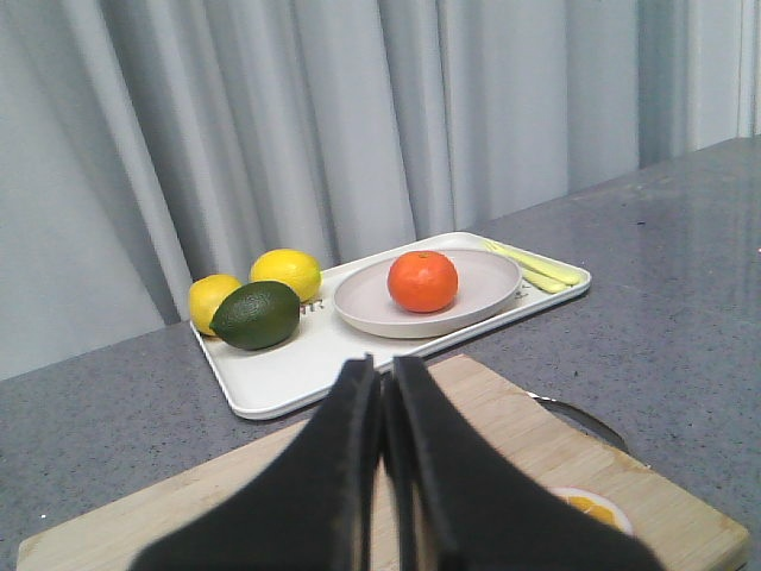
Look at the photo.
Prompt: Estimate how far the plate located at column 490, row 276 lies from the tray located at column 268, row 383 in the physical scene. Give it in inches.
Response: 10.5 in.

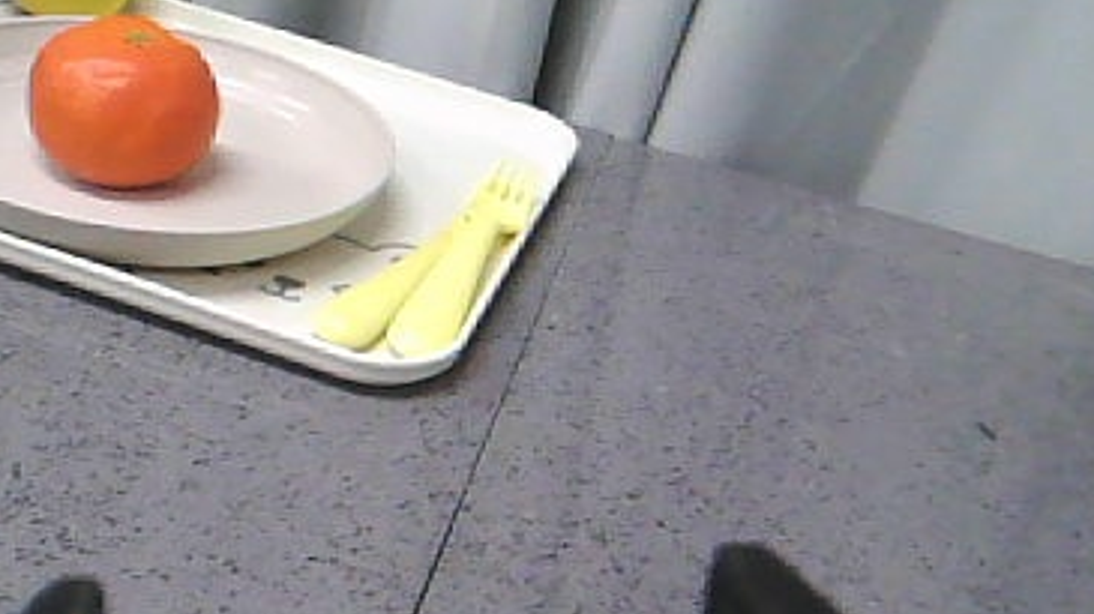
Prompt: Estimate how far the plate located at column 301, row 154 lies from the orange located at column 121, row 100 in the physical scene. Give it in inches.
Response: 4.3 in.

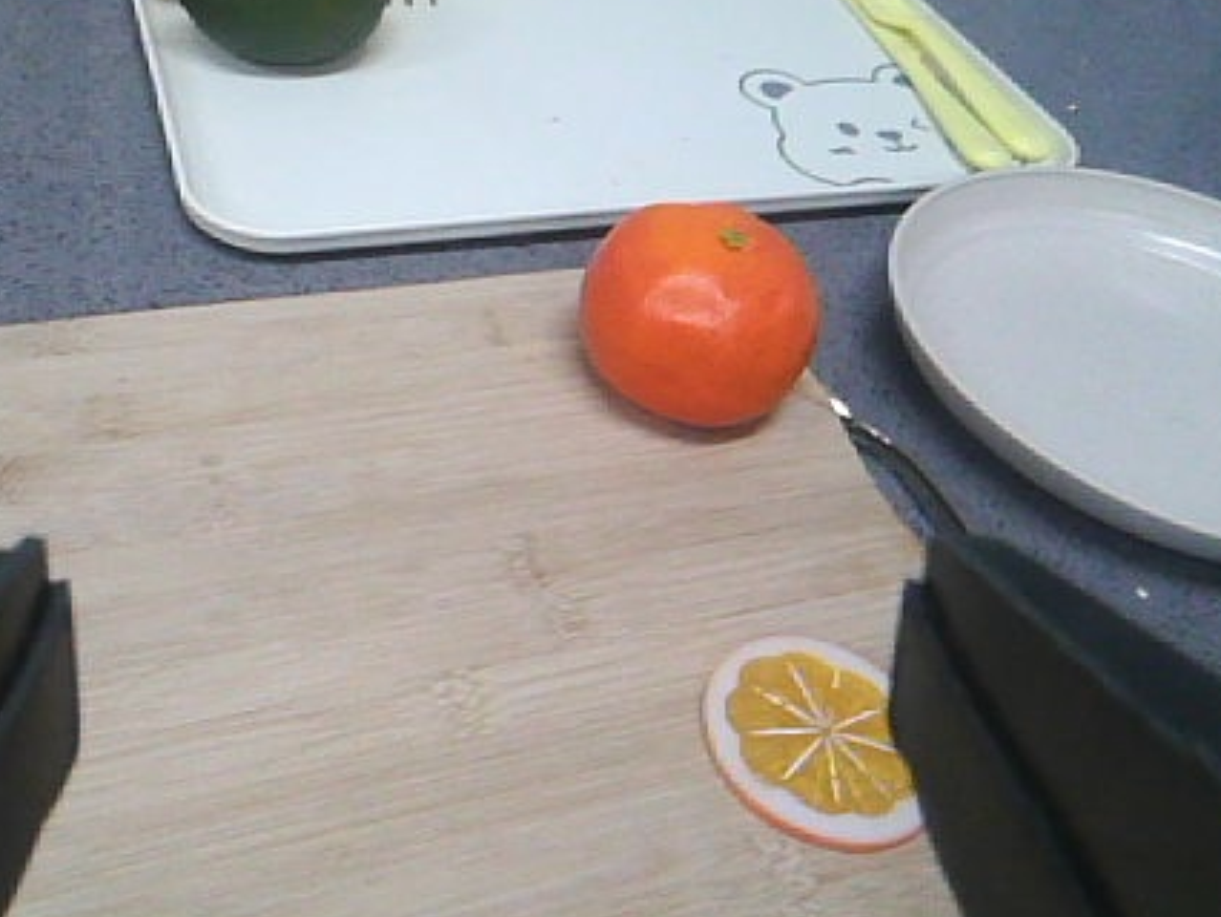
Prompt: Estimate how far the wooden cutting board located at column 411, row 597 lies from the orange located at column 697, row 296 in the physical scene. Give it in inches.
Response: 4.6 in.

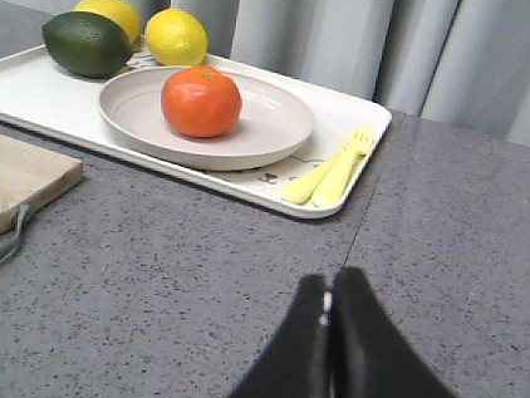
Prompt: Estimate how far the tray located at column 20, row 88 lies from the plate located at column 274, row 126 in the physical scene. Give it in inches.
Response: 9.9 in.

